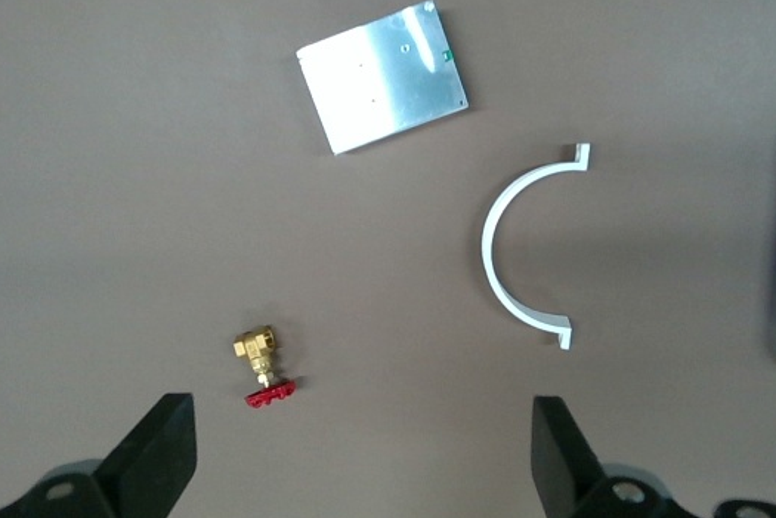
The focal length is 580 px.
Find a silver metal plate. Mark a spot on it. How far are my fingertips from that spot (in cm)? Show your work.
Where the fingertips would meet: pixel (363, 427), depth ≈ 16.4 cm
Silver metal plate: pixel (383, 77), depth ≈ 51.0 cm
Forward = object depth − fingertip depth = 51.0 − 16.4 = 34.6 cm
Right of the fingertips ≈ -0.4 cm
Down from the fingertips ≈ -18.0 cm
Total distance = √(forward² + right² + down²) = √(34.6² + (-0.4)² + (-18.0)²) = 39.0 cm
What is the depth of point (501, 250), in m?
0.568
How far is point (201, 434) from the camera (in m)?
0.623
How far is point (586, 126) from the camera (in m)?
0.544
